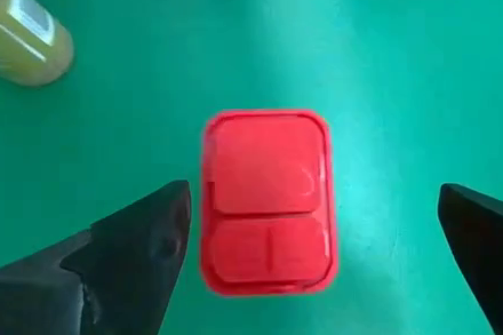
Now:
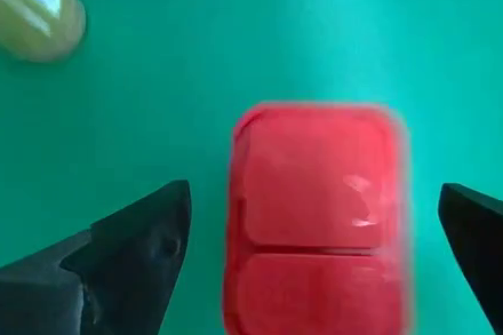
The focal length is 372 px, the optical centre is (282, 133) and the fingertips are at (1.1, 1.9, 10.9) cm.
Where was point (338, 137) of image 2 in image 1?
[285, 133]
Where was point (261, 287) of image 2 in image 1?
[229, 245]
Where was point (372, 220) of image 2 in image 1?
[309, 191]
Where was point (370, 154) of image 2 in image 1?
[310, 145]
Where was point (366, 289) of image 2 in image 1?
[305, 241]
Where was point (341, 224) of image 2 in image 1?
[287, 195]
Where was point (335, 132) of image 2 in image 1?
[282, 129]
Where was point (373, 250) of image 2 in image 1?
[310, 213]
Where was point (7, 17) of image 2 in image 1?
[8, 51]
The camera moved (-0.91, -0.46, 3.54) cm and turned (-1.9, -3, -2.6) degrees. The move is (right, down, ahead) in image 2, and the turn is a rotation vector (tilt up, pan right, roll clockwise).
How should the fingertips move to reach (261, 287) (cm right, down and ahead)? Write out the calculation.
Match in image 1: (229, 245)
Lens distortion: small
Corrected for the turn = (229, 245) rotated by (1.9, 3, 2.6) degrees = (244, 229)
Shift in y = 229 - 287 = -58 px
Pixels from centre = 229 - 133 = 96 px
Depth = (focal length * move down - pixels from centre * move ahead) / shift = (372 * (-0.46) - 96 * 3.54) / (-58) = (-171.12 - 339.84) / (-58) = -510.96 / (-58) = 8.8 cm
Right of the camera = (x - centre x) * depth / focal length = (261 - 282) * 8.8 / 372 = -0.5 cm
Down from the camera = (y - centre y) * depth / focal length = (287 - 133) * 8.8 / 372 = 3.6 cm
From the fingertips = (right, down, depth) - fingertips = (-0.5, 3.6, 8.8) - (1.1, 1.9, 10.9) = (-1.6, 1.7, -2.1) cm
If I closed now, would that point be between the fingertips? maybe
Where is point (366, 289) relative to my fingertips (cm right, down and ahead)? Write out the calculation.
Match in image 1: (305, 241)
Lens distortion: small
Corrected for the turn = (305, 241) rotated by (1.9, 3, 2.6) degrees = (320, 230)
Shift in y = 230 - 289 = -59 px
Pixels from centre = 230 - 133 = 97 px
Depth = (focal length * move down - pixels from centre * move ahead) / shift = (372 * (-0.46) - 97 * 3.54) / (-59) = (-171.12 - 343.38) / (-59) = -514.5 / (-59) = 8.7 cm
Right of the camera = (x - centre x) * depth / focal length = (366 - 282) * 8.7 / 372 = 2.0 cm
Down from the camera = (y - centre y) * depth / focal length = (289 - 133) * 8.7 / 372 = 3.6 cm
From the fingertips = (right, down, depth) - fingertips = (2.0, 3.6, 8.7) - (1.1, 1.9, 10.9) = (0.9, 1.7, -2.2) cm
If I closed now, would that point be between the fingertips? maybe
